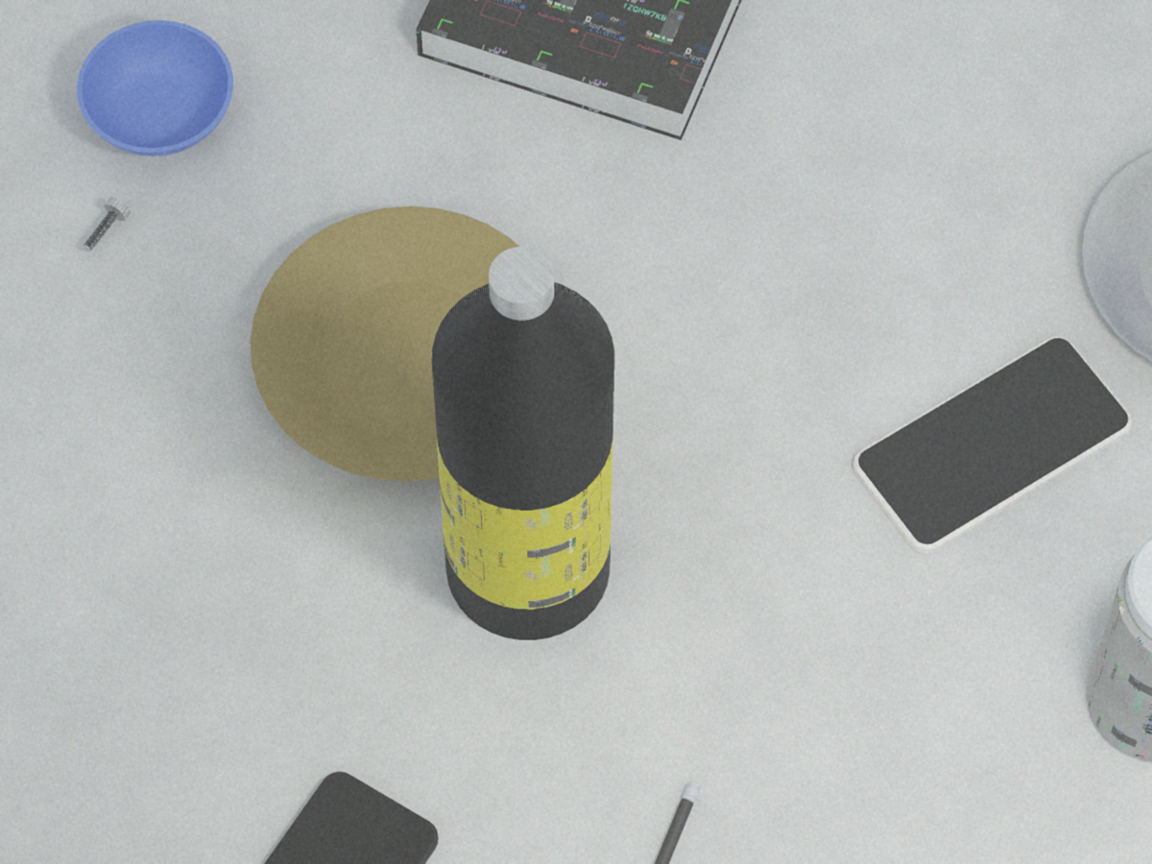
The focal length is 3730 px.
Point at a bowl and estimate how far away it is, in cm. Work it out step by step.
Location: (155, 87)
Opposite edges: (77, 88), (232, 88)
Span in pixels = 232 - 77 = 155 px
Actual span ≈ 8.7 cm
Depth = focal length · actual span / span in pixels = 3730 · 8.7 / 155 = 209.4 cm
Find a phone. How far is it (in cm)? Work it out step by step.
Location: (992, 444)
Opposite edges: (883, 509), (1100, 377)
Span in pixels = √((1100 - 883)² + (509 - 377)²) = 254 px
Actual span ≈ 14.5 cm
Depth = focal length · actual span / span in pixels = 3730 · 14.5 / 254 = 212.9 cm
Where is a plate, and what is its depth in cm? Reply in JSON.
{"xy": [367, 335], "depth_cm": 205.3}
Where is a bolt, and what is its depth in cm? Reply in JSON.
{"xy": [113, 214], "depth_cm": 208.2}
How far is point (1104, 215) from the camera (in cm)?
207.2
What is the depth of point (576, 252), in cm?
208.2
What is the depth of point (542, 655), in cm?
196.8
